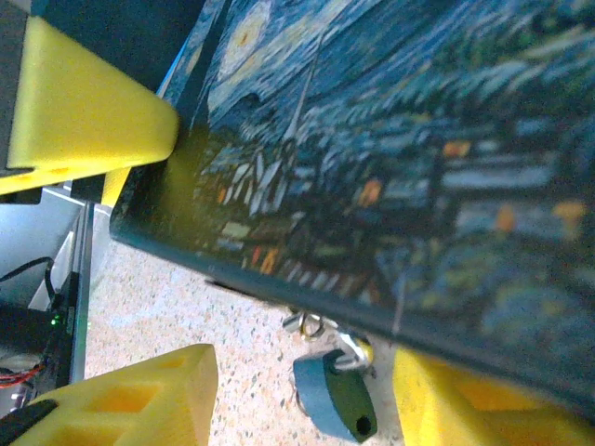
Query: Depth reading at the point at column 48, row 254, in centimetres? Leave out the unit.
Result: 66.7
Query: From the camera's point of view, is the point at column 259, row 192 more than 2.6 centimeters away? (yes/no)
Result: yes
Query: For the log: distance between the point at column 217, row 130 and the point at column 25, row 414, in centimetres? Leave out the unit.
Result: 6.4
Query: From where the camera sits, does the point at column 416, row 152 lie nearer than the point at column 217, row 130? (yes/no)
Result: yes
